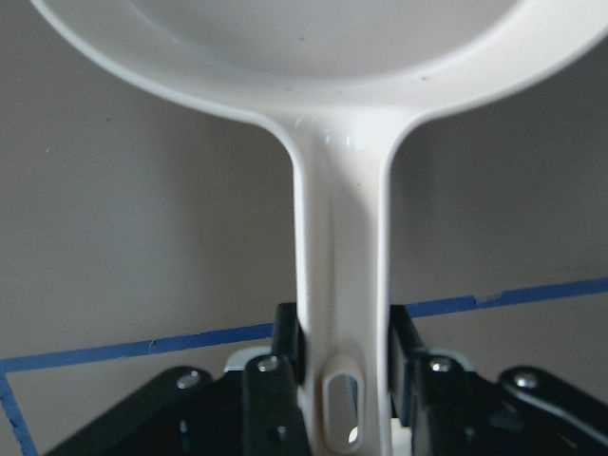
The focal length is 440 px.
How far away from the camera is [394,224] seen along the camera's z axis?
240mm

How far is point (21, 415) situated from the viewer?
26.2 cm

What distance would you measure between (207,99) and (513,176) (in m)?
0.17

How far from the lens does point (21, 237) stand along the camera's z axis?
23.5cm

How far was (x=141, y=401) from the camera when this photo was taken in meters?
0.09

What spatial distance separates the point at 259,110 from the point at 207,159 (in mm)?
84

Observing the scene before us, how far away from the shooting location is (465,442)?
8.0 cm

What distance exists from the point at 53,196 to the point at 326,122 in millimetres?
162

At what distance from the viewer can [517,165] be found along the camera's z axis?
23.4cm

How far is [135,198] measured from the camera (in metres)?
0.23

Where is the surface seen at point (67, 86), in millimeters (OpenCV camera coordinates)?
(-119, -70, 218)

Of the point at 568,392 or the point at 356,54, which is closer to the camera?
the point at 568,392

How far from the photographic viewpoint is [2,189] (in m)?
0.23

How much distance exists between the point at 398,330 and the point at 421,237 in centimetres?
11.9

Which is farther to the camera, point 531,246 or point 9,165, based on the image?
point 531,246

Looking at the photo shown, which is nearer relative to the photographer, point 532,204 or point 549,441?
point 549,441

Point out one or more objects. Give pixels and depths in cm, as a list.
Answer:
- handle (341,284): 14.7 cm

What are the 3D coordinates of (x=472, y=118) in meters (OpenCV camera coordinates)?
(0.085, -0.056, 0.227)
